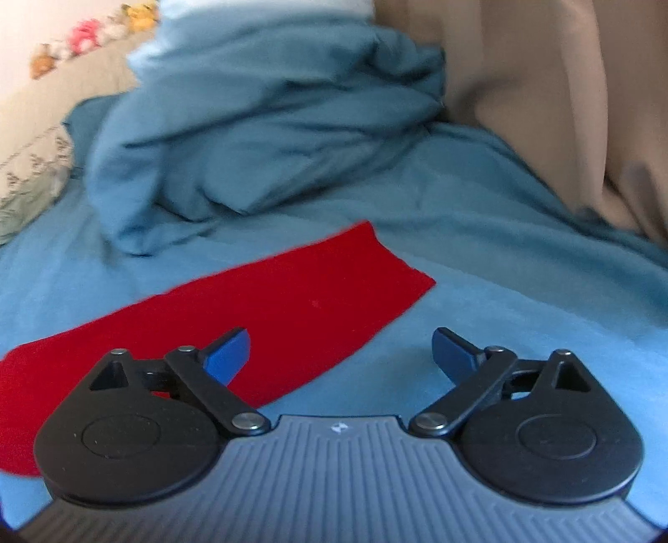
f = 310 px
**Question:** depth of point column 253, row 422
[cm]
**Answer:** 5.8 centimetres

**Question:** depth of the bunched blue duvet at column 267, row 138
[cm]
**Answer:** 23.9 centimetres

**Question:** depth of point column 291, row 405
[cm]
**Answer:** 12.3 centimetres

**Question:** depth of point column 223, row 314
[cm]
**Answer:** 17.2 centimetres

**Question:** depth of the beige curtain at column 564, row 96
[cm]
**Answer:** 19.6 centimetres

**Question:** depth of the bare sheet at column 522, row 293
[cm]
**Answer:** 15.8 centimetres

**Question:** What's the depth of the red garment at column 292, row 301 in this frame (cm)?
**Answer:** 18.0 centimetres

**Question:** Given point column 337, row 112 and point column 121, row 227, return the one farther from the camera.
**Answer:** point column 337, row 112

